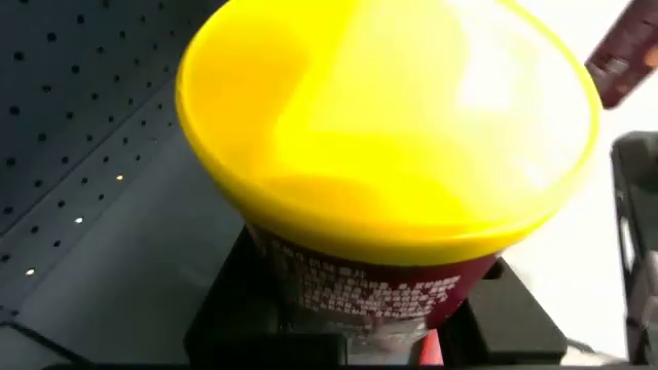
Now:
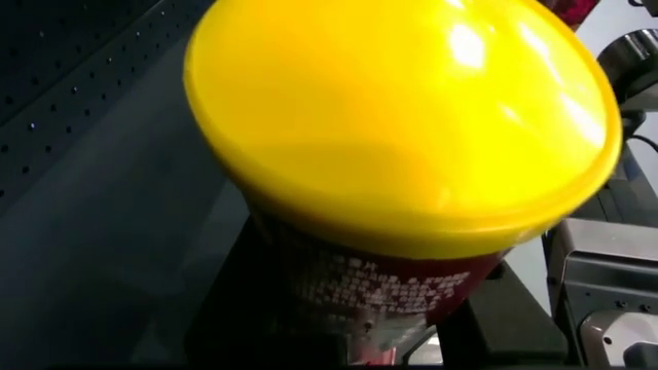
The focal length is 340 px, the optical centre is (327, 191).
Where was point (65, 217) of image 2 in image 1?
[147, 223]
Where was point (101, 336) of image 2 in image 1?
[170, 336]
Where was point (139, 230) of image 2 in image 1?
[206, 241]
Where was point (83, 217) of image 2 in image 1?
[161, 224]
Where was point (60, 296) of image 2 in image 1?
[140, 295]
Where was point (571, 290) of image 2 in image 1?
[654, 339]
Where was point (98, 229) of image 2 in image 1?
[172, 237]
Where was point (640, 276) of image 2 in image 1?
out of view
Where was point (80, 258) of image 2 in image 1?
[157, 262]
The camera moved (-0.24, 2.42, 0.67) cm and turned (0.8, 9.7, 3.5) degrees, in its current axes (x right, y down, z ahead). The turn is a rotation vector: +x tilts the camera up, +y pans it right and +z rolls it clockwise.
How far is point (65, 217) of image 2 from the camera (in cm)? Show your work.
Same point in image 1: (147, 223)
Lens distortion: small
With the camera's turn undone = (147, 223) rotated by (-0.8, -9.7, -3.5) degrees = (68, 246)
Shift in y = 246 - 217 = 29 px
Pixels from centre = 246 - 191 = 55 px
Depth = (focal length · move down - pixels from centre · move ahead) / shift = (340 · 2.42 - 55 · 0.67) / 29 = (822.8 - 36.85) / 29 = 785.95 / 29 = 27.1 cm
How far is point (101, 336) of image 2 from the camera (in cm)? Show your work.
Same point in image 1: (170, 336)
Lens distortion: small
With the camera's turn undone = (170, 336) rotated by (-0.8, -9.7, -3.5) degrees = (103, 369)
Shift in y = 369 - 336 = 33 px
Pixels from centre = 369 - 191 = 178 px
Depth = (focal length · move down - pixels from centre · move ahead) / shift = (340 · 2.42 - 178 · 0.67) / 33 = (822.8 - 119.26) / 33 = 703.54 / 33 = 21.3 cm
